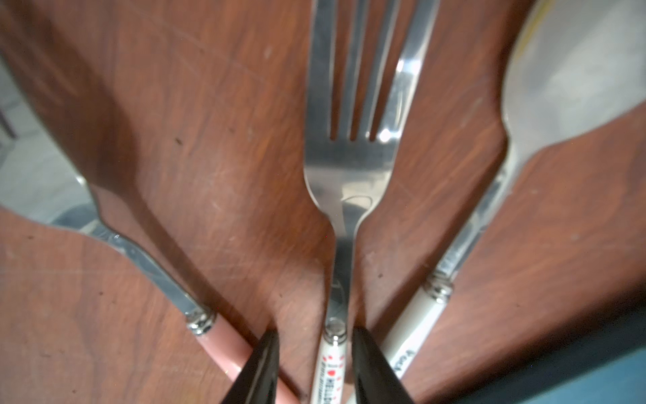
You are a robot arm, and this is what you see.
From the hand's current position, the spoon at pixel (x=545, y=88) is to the right.
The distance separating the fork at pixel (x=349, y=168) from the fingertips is 7.0 centimeters.
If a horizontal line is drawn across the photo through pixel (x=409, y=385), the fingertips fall above it.
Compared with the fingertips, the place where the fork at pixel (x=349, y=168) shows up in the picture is higher.
